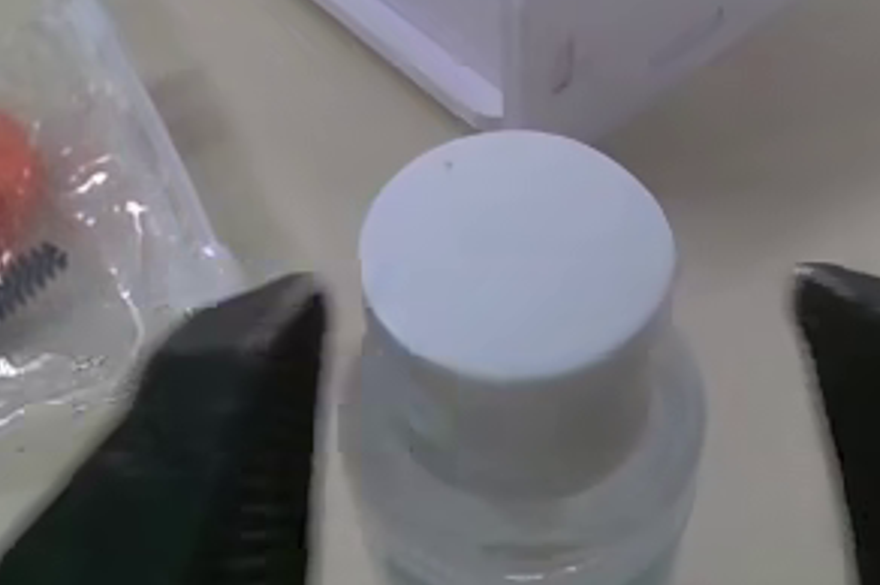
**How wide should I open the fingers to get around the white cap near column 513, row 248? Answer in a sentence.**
That'd be about 2.2cm.

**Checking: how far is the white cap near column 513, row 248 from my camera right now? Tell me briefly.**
Roughly 8.5cm.

